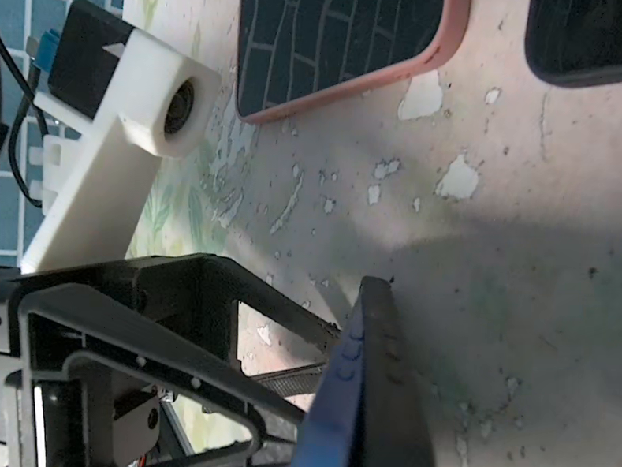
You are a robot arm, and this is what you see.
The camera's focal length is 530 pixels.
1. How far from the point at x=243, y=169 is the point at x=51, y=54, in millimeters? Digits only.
150
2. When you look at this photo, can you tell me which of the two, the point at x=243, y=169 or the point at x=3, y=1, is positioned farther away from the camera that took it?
point at x=3, y=1
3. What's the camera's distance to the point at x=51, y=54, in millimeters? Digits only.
175
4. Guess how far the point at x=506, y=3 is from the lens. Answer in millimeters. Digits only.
174
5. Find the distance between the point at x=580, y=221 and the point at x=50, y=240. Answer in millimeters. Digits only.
157
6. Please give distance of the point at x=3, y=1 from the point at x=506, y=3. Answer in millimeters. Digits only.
572
